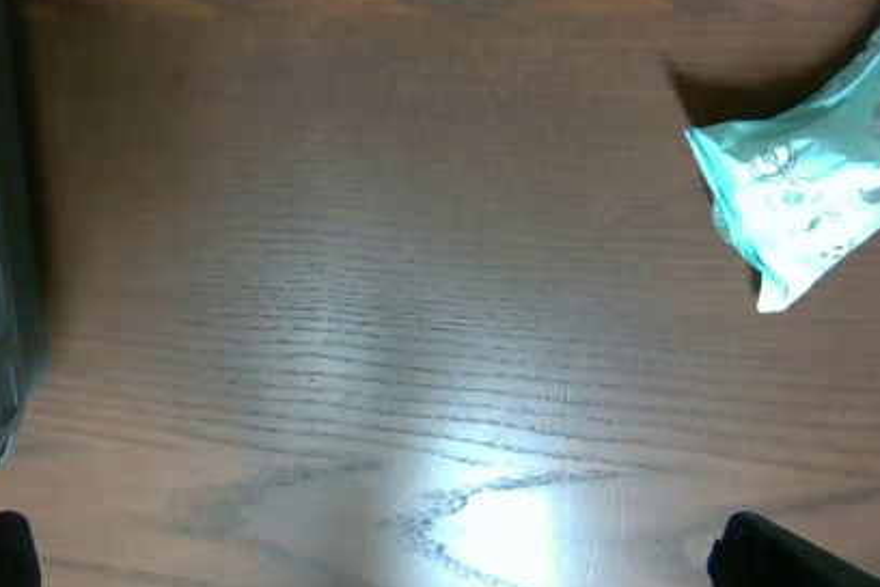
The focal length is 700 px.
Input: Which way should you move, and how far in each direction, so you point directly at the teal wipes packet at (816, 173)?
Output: 5.5 in to the right, 0.6 in up
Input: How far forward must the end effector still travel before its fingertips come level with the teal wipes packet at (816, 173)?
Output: 5.5 in
